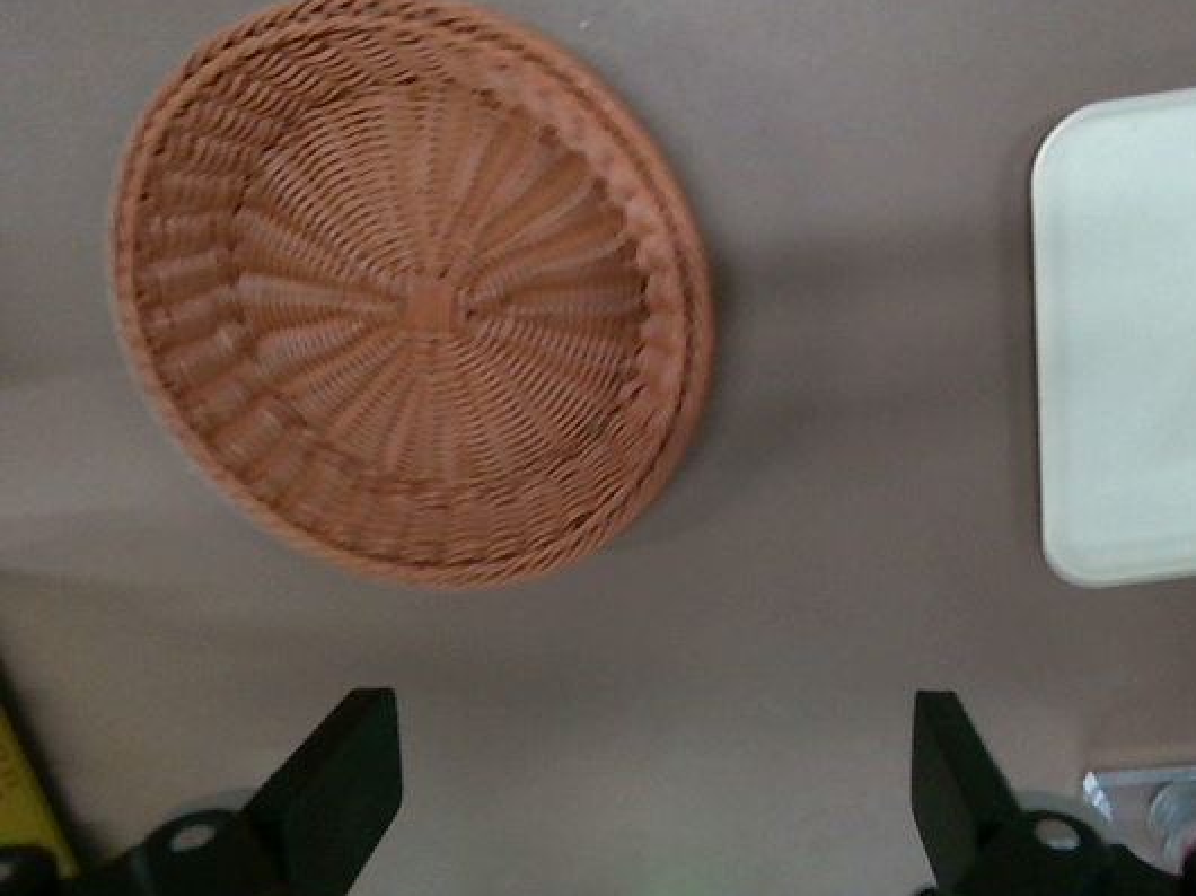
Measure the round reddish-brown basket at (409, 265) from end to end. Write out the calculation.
Physical span ≈ 28.7 cm
Opposite edges: (187, 61), (637, 512)
Apparent span = √((637 - 187)² + (512 - 61)²) = 637 px
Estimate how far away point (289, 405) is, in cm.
48.1
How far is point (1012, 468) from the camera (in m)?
0.49
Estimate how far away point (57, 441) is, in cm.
51.0
